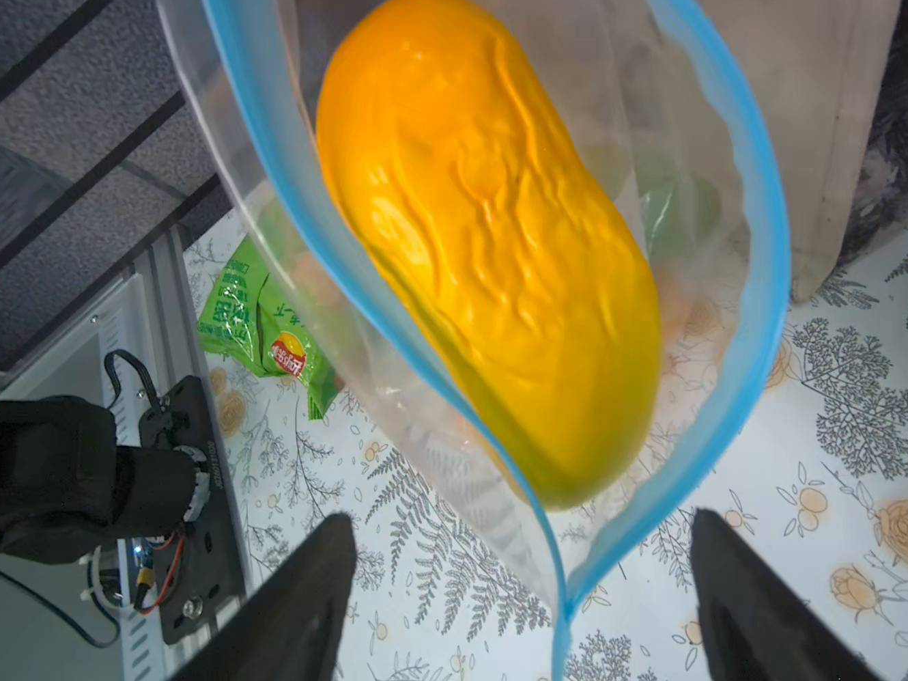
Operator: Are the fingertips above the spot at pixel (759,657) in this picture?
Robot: yes
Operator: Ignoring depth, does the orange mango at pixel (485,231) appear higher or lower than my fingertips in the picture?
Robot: higher
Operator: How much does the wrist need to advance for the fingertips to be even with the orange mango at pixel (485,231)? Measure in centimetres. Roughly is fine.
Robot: 2
